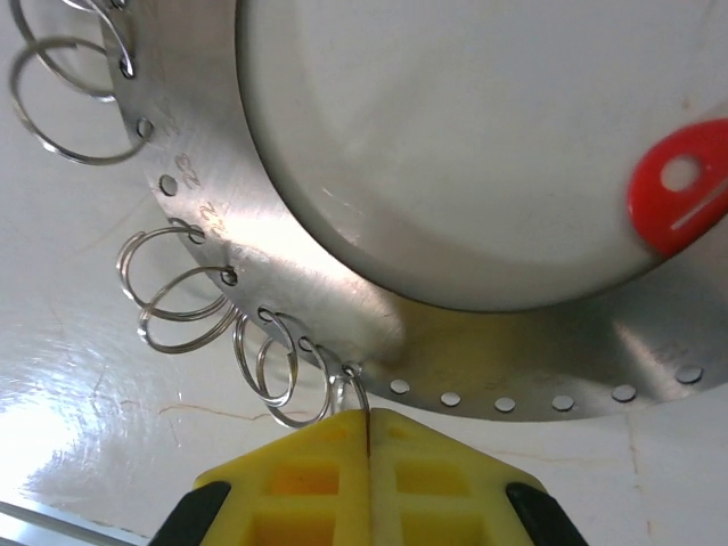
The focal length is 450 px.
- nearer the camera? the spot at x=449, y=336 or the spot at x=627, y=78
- The spot at x=627, y=78.
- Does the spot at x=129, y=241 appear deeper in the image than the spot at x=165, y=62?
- Yes.
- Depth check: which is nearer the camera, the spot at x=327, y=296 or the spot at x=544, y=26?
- The spot at x=544, y=26.
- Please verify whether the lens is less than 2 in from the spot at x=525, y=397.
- No.
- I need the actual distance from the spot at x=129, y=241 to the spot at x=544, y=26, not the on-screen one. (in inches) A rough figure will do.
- 4 in.
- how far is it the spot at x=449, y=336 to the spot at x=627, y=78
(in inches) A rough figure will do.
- 2 in.
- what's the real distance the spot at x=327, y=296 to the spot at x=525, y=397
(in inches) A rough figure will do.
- 2 in.
